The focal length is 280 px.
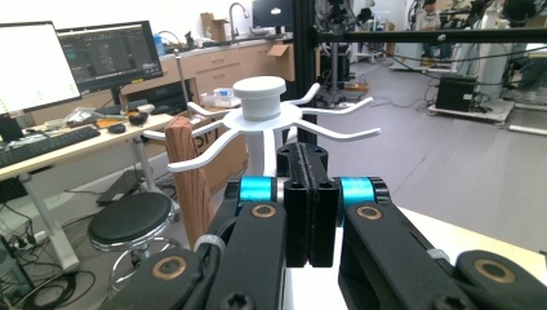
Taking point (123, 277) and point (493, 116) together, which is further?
point (493, 116)

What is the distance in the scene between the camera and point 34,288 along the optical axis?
1.333m

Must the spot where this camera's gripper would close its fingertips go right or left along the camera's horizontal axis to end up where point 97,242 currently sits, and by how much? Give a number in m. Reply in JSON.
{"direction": "left", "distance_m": 0.649}

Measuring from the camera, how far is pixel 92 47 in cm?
148.0

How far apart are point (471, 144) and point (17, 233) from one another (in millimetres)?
3288

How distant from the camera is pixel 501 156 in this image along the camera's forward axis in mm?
2098

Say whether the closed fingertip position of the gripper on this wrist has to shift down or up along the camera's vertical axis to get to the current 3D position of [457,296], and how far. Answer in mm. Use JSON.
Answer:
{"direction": "down", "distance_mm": 17}

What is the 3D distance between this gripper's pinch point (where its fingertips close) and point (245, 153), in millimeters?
2161

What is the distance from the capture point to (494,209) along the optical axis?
1588 millimetres

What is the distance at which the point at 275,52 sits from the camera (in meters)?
3.086

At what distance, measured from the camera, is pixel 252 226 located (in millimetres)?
65

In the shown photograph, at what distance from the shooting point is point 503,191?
1.722 meters

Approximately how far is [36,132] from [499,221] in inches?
96.77

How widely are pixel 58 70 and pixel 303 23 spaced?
3.884ft

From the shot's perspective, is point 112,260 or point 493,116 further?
point 493,116

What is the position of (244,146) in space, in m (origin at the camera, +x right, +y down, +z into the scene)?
(-0.232, -0.065, 2.235)

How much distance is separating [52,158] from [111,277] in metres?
0.565

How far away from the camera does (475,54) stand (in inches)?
113.49

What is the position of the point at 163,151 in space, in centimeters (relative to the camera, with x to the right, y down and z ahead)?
(-106.2, -2.9, 268.9)

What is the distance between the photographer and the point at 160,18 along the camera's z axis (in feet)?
8.902

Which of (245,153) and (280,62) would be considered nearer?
(245,153)

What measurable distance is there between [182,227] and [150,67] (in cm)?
99.0

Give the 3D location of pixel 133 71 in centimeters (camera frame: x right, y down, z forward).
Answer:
(-82.8, -49.0, 164.6)

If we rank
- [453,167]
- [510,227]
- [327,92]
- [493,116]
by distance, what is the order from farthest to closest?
[327,92]
[493,116]
[453,167]
[510,227]

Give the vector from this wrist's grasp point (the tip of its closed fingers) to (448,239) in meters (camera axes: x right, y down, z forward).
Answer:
(0.376, 0.180, 0.500)

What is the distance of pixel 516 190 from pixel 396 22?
4535 mm

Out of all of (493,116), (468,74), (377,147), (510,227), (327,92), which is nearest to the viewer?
(510,227)
